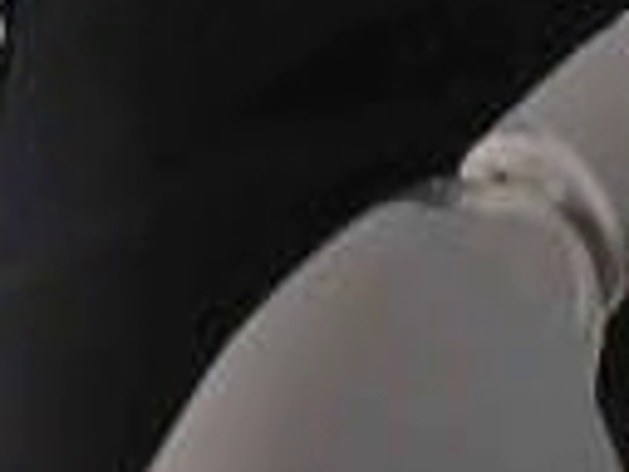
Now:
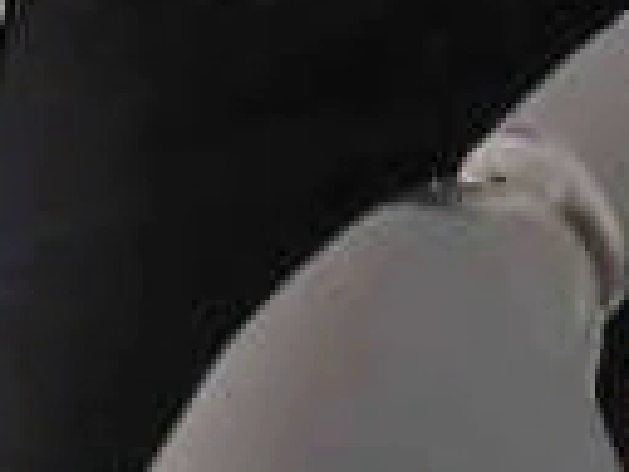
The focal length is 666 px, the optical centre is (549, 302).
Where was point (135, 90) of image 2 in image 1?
[135, 104]
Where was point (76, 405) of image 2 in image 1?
[84, 416]
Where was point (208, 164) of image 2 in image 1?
[210, 171]
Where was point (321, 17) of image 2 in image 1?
[317, 20]
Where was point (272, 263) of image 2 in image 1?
[275, 263]
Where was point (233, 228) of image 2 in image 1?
[236, 232]
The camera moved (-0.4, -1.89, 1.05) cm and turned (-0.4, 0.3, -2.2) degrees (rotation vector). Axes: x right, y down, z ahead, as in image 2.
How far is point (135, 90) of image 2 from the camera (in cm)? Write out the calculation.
Match in image 1: (135, 104)
Lens distortion: too large to triangulate
Estimated depth ≈ 99.2 cm
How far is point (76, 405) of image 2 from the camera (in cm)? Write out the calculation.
Match in image 1: (84, 416)
Lens distortion: too large to triangulate
Estimated depth ≈ 91.2 cm
